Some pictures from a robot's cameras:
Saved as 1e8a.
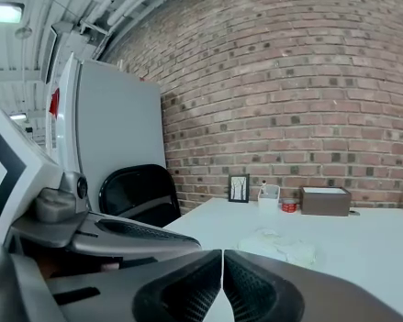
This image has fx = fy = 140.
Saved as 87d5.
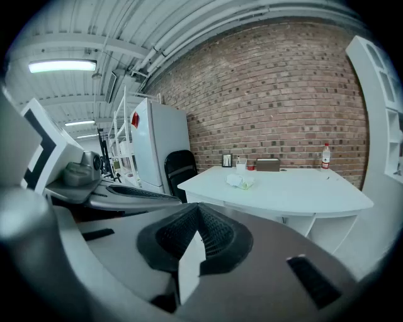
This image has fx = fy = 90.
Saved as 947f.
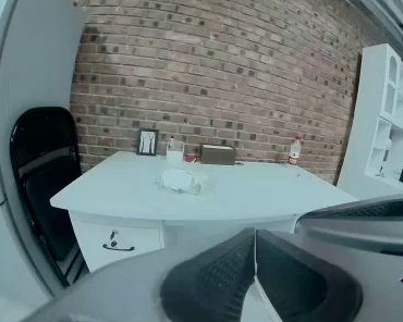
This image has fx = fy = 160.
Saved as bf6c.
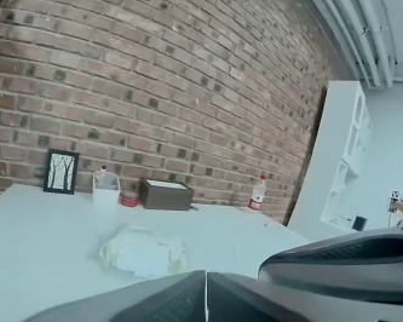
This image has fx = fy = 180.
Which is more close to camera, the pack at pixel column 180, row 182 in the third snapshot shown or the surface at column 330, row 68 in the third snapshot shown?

pack at pixel column 180, row 182 in the third snapshot shown

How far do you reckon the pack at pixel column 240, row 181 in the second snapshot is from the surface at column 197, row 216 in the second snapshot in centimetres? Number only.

47.9

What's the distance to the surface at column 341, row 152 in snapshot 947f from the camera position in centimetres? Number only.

113.6

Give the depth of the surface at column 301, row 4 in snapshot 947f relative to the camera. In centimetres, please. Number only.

75.6

